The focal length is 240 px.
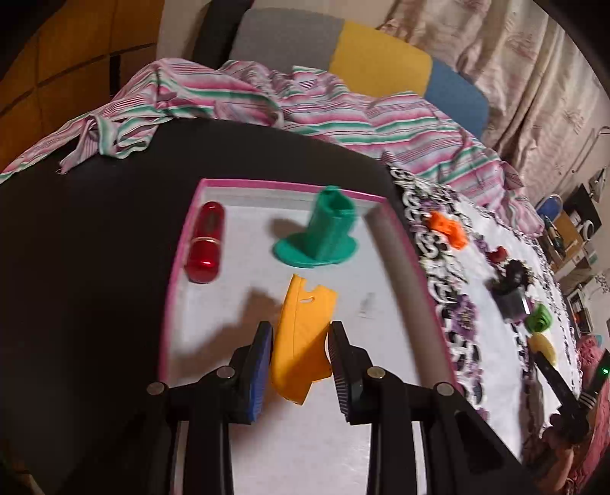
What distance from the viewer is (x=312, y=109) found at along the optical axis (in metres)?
0.481

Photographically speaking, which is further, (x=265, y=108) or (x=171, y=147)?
(x=265, y=108)

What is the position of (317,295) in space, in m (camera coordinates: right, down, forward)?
(0.009, 0.016, 0.128)

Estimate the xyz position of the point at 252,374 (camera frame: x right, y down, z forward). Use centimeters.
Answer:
(-1.7, 3.9, 7.7)

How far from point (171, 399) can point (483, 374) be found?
26.6cm

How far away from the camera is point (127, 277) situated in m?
0.152

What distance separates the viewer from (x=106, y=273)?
0.482 feet

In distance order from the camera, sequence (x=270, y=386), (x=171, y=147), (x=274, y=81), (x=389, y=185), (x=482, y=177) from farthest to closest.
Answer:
(x=274, y=81), (x=482, y=177), (x=389, y=185), (x=171, y=147), (x=270, y=386)

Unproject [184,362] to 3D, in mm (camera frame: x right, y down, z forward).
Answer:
(-74, 62, 127)

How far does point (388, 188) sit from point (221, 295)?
11.48 inches

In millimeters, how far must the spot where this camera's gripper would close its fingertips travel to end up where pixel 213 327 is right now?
61

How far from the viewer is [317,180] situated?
0.937 feet

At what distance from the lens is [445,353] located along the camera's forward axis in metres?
0.143

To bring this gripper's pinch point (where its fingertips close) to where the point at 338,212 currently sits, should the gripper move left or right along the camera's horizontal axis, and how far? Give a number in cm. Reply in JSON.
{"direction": "right", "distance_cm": 2.7}

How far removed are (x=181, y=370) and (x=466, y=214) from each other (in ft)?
1.669

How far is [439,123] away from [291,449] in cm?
84.0

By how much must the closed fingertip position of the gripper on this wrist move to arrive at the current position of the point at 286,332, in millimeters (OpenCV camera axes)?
(-7, -2, -17)

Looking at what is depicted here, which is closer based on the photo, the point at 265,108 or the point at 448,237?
the point at 448,237

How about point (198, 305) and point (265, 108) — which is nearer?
point (198, 305)

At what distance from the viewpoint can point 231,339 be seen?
145 mm

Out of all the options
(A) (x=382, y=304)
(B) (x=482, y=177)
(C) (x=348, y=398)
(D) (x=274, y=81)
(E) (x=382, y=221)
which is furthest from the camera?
(D) (x=274, y=81)

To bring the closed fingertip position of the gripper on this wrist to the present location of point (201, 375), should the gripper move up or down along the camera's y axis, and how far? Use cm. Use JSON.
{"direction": "down", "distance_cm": 3.4}

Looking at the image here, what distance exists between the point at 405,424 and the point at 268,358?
2.73 inches

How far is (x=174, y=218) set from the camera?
0.197 metres

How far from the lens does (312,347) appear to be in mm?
112

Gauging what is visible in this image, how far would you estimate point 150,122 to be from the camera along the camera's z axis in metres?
0.269

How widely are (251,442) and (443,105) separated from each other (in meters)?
1.117
